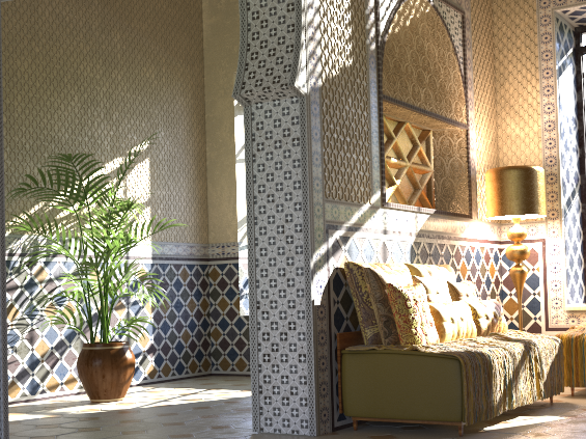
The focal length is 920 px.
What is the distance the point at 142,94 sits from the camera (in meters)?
14.2

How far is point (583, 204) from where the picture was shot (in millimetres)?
12911

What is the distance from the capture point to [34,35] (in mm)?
12512

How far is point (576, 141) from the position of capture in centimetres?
1287

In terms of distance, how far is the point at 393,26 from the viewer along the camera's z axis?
1012cm

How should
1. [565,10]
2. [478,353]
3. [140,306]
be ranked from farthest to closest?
[140,306], [565,10], [478,353]

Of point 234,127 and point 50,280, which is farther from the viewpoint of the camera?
point 234,127

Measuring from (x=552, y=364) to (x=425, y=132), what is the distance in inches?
128

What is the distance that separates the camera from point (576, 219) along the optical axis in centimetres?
1265

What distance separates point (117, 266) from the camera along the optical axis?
11.6 metres

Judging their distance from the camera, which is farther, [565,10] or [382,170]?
[565,10]

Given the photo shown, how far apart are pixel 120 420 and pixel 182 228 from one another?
211 inches

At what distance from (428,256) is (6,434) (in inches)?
243

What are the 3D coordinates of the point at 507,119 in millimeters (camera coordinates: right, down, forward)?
(2942, -1360, 12606)

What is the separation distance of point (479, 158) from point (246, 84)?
4487mm

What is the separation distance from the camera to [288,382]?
27.5 feet

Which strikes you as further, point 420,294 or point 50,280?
point 50,280

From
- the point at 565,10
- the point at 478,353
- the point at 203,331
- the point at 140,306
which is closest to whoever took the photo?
the point at 478,353

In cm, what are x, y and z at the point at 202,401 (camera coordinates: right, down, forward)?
(-113, 227, 1139)

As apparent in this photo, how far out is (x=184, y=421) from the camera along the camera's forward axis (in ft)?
31.2

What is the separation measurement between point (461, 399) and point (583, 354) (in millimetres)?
3293

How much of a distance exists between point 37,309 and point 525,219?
21.8 feet

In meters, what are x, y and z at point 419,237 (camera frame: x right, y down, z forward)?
(1.43, 0.20, 10.34)
